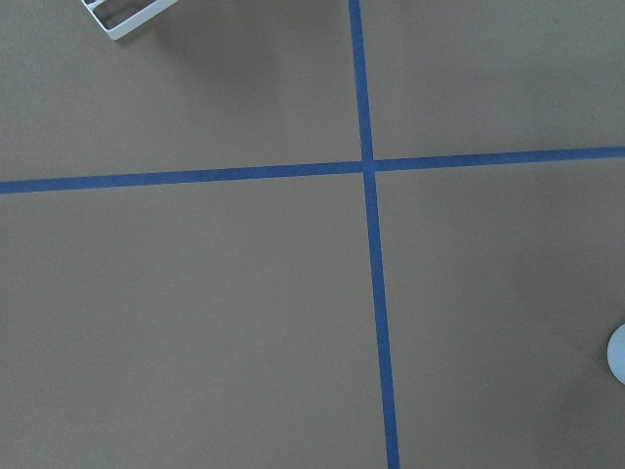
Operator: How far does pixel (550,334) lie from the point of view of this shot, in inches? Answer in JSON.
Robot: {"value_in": 15.2}
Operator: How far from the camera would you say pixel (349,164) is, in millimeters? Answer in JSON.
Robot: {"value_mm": 385}
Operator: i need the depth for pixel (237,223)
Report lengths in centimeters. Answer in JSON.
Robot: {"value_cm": 37.7}
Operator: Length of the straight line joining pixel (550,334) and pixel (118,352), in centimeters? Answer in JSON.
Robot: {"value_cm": 35.9}
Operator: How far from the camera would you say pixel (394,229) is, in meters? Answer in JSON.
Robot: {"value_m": 0.385}
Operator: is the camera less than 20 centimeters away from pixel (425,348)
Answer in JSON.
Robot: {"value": false}
